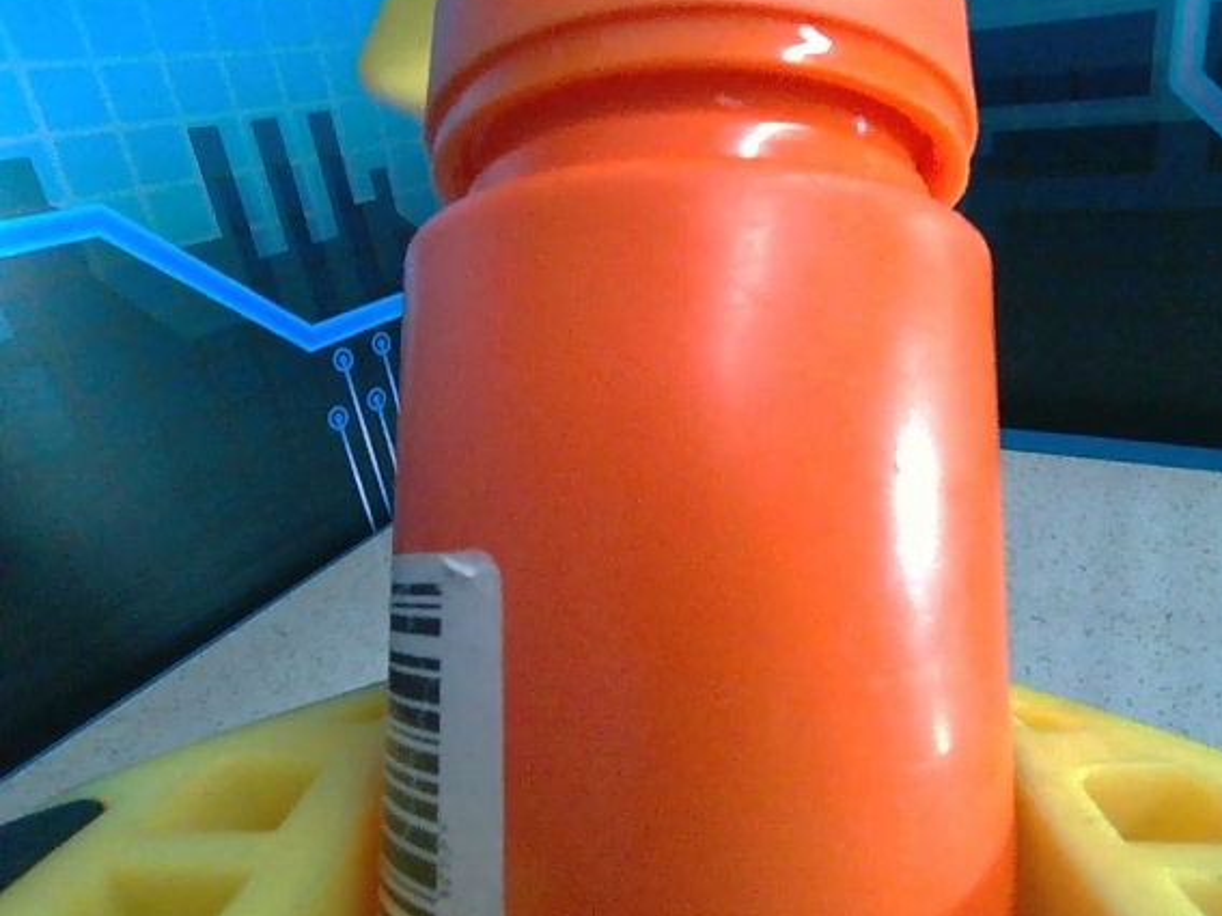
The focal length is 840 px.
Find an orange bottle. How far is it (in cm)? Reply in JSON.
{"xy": [701, 356], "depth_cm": 5.2}
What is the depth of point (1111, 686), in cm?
39.5
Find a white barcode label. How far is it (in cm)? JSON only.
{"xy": [442, 766], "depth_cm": 5.4}
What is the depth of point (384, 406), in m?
0.656
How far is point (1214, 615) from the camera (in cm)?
43.2
